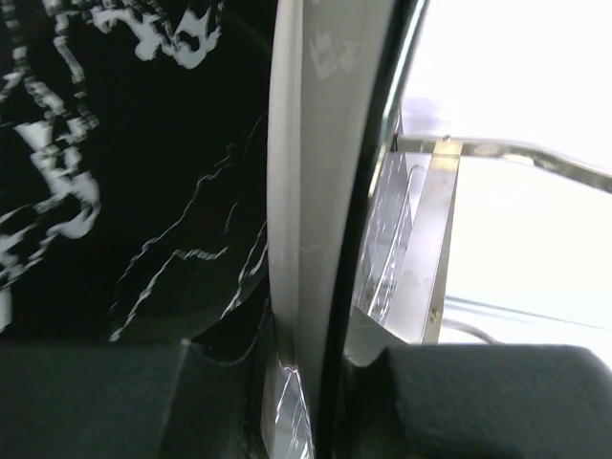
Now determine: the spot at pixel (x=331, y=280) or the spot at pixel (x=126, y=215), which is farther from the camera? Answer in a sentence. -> The spot at pixel (x=126, y=215) is further.
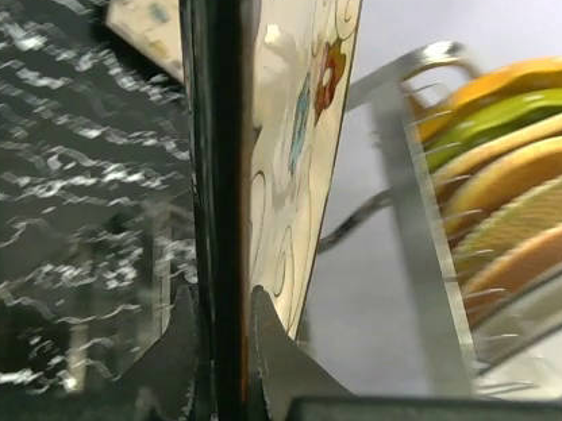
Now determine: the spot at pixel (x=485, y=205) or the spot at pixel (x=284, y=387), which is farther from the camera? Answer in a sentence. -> The spot at pixel (x=485, y=205) is further.
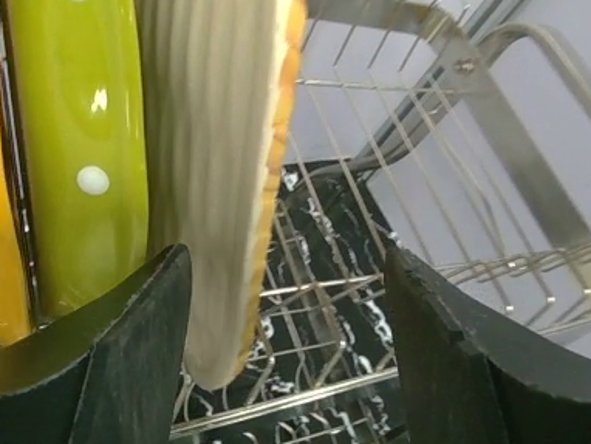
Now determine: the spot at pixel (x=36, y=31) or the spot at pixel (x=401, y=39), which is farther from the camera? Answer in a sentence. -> The spot at pixel (x=401, y=39) is further.
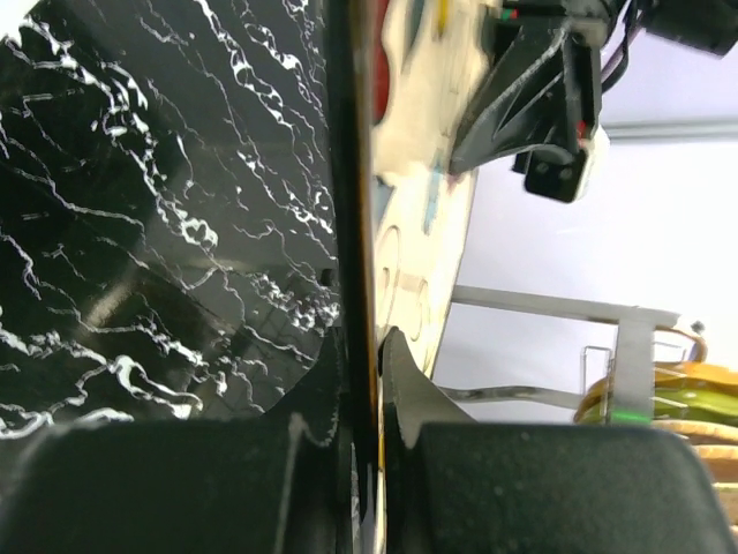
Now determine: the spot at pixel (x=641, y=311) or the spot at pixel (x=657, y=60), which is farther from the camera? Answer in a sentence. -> The spot at pixel (x=657, y=60) is further.
